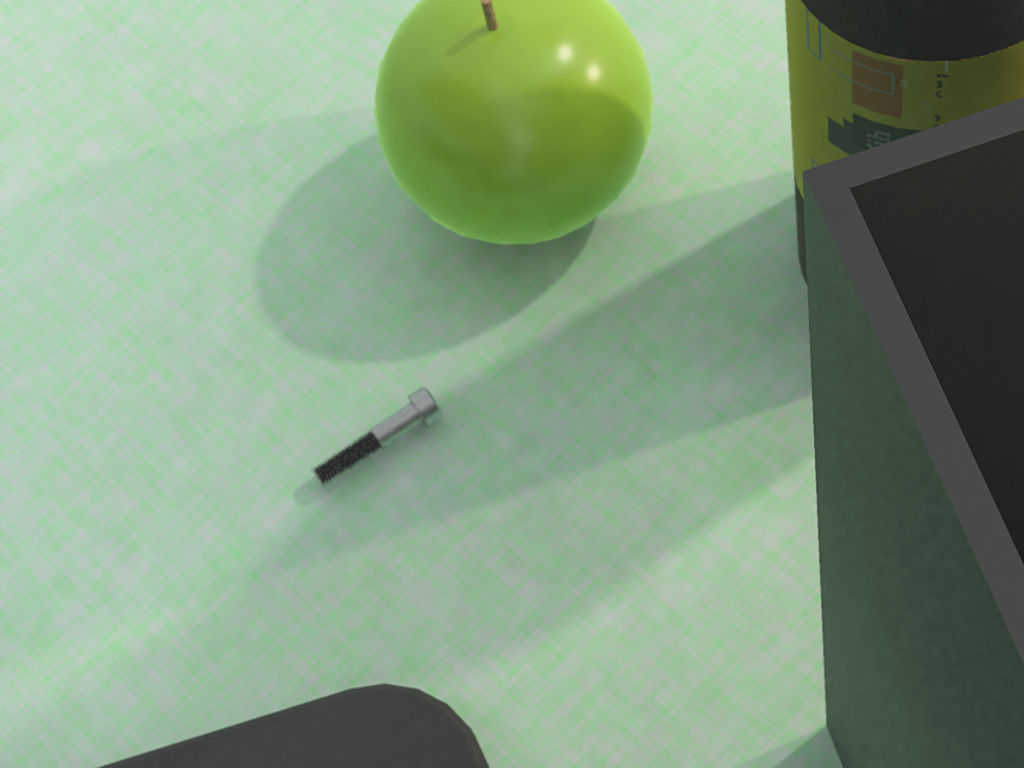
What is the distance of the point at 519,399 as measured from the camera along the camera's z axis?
478 millimetres

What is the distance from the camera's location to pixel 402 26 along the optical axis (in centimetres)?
47.0

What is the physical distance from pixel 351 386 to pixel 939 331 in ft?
0.775

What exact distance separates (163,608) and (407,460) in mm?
68

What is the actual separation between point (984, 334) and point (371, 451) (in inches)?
8.75

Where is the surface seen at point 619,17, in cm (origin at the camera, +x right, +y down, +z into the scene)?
(2.6, -8.8, 47.0)

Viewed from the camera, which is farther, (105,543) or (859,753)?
(105,543)

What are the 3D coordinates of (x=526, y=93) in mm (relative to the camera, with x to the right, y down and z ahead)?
(3, -67, 448)

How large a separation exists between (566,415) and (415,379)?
40 mm

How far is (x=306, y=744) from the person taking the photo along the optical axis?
435 mm

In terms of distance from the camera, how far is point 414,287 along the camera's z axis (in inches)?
19.61

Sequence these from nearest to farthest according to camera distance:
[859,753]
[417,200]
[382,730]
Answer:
[859,753]
[382,730]
[417,200]

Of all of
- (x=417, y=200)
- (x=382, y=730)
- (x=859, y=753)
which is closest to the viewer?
(x=859, y=753)

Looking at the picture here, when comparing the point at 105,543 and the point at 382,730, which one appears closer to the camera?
the point at 382,730

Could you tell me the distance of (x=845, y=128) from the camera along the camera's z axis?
399 millimetres

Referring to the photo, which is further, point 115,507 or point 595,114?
point 115,507

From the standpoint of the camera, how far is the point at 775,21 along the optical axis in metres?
0.519

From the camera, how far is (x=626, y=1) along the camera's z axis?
0.530 m

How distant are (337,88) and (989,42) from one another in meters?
0.217

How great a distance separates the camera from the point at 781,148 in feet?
1.641

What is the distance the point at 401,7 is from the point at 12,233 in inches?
4.83

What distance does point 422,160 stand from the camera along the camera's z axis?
0.459 metres

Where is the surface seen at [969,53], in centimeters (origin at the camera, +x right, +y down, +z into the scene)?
(8.5, -6.2, 36.5)
